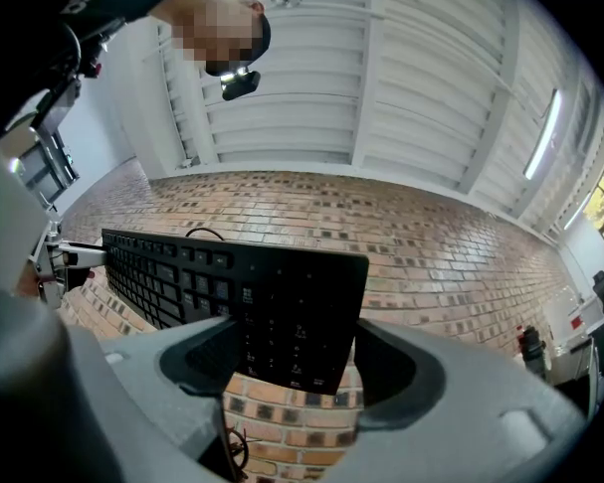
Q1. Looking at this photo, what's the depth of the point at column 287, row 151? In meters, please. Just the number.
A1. 1.418

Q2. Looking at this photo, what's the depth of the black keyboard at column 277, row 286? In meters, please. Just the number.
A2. 0.084

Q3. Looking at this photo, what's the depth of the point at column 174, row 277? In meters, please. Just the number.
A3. 0.096

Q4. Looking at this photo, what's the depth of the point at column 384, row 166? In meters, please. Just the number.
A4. 1.409

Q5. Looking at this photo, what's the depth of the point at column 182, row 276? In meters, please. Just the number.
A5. 0.095

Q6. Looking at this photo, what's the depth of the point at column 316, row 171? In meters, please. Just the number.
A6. 1.142

